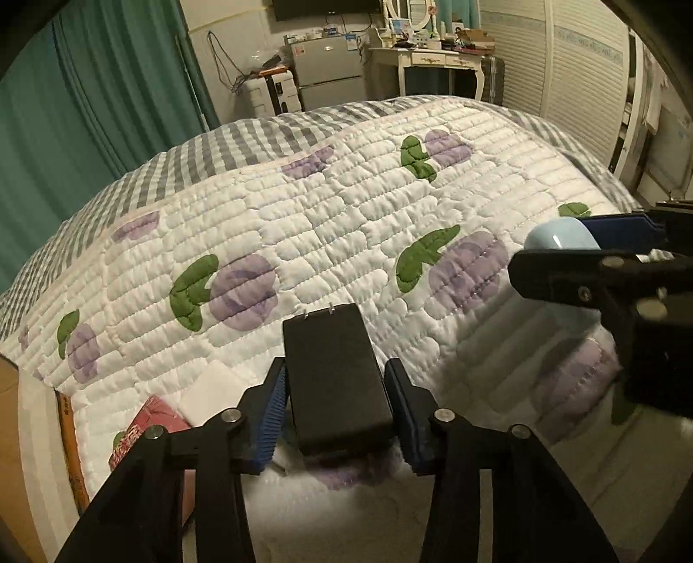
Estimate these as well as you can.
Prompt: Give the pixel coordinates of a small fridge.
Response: 328,72

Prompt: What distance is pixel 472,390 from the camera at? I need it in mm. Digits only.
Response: 116

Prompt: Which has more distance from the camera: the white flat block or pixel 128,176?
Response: pixel 128,176

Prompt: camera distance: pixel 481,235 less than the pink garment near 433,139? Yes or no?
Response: No pink garment in view

